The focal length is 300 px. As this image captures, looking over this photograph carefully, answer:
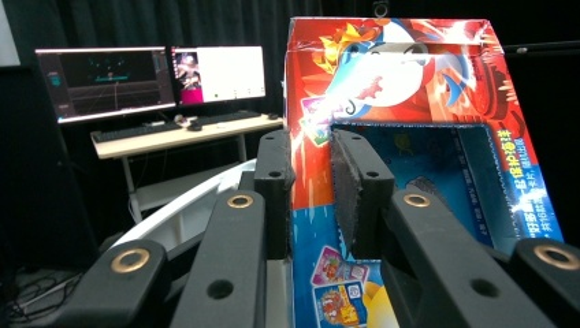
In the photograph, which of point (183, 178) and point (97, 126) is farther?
point (183, 178)

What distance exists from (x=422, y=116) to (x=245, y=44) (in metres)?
2.207

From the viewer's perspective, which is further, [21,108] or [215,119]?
[215,119]

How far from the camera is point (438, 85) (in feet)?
0.352

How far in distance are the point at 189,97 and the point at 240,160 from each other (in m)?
0.580

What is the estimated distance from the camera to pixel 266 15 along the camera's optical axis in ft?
7.208

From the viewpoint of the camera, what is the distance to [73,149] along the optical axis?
1.557 metres

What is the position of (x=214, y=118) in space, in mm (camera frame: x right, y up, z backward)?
(-473, 287, -1881)

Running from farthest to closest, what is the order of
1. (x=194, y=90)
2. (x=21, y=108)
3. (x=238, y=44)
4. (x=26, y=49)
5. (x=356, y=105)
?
(x=238, y=44)
(x=194, y=90)
(x=26, y=49)
(x=21, y=108)
(x=356, y=105)

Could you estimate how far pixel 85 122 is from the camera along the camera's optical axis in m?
1.539

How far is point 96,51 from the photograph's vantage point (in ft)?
4.873

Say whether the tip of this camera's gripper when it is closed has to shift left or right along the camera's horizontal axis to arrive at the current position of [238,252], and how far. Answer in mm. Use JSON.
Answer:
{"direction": "left", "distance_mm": 20}

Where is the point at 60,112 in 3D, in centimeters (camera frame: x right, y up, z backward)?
(-112.0, 24.9, -144.3)

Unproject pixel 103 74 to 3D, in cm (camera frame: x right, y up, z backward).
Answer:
(-96.1, 46.2, -152.4)

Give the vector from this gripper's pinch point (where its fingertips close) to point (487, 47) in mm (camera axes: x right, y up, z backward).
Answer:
(68, 53, -3)

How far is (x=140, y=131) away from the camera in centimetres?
162.4

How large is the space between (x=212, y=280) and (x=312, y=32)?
93mm

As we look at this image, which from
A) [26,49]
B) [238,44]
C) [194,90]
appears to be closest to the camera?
[26,49]

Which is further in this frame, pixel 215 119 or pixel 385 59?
pixel 215 119

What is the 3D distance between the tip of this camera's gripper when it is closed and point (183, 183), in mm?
1948

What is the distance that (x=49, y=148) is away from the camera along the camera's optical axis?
1253mm

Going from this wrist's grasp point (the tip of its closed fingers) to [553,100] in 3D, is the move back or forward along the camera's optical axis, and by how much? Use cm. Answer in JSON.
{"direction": "forward", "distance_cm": 77.2}

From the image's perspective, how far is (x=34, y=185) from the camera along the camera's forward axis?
1.323m

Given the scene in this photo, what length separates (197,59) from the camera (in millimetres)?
1813

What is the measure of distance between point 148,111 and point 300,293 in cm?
184.7

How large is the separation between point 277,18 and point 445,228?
8.127 feet

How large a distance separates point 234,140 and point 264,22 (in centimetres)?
90.7
